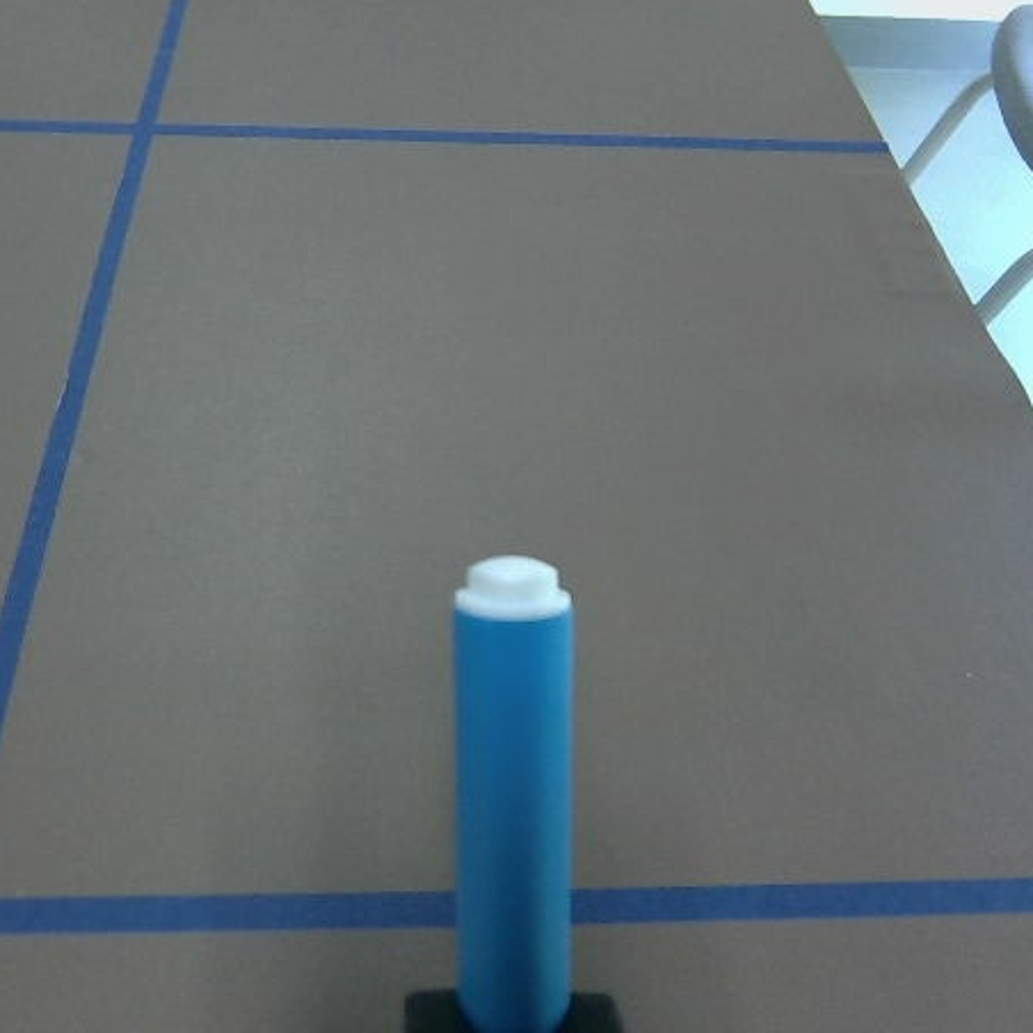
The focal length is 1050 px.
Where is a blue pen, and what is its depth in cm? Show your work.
Location: (513, 611)
Edges: (458, 795), (570, 795)
Size in pixels = 570 − 458 = 112 px
True size ≈ 2.1 cm
Distance from the camera = focal length × true size / size in pixels = 1050 × 2.1 / 112 = 19.7 cm
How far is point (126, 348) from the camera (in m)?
0.450
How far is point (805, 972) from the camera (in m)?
0.302
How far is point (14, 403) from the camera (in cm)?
42.7
